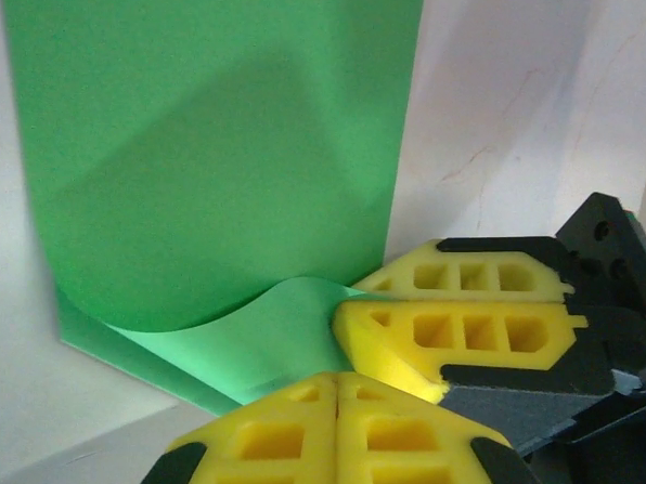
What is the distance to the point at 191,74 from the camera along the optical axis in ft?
0.284

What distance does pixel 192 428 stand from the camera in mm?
108

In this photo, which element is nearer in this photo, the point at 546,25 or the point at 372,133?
the point at 372,133

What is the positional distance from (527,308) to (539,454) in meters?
0.057

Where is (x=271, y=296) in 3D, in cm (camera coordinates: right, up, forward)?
(-1.4, -1.4, 11.4)

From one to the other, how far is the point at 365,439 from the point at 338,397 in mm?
13

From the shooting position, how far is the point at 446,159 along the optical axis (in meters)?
0.163

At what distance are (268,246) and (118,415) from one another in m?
0.051

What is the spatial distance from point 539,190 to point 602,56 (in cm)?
11.2

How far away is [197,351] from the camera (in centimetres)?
9.9

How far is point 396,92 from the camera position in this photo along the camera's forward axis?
13.3cm

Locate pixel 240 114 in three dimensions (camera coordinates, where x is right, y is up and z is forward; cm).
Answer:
(-1.9, 2.9, 9.7)

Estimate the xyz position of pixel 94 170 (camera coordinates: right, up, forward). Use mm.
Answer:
(-42, 13, 78)

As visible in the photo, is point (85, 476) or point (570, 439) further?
point (570, 439)

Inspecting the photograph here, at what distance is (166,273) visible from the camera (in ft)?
0.306

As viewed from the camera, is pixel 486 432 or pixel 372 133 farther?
pixel 372 133

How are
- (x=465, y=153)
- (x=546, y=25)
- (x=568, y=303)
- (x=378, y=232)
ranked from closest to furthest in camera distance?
(x=568, y=303) → (x=378, y=232) → (x=465, y=153) → (x=546, y=25)

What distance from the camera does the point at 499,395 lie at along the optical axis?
0.102 metres

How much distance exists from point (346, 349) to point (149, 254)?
64 mm

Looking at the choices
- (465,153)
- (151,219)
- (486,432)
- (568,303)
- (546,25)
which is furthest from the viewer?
(546,25)

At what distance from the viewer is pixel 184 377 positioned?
0.103m

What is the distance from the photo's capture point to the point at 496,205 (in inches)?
8.13
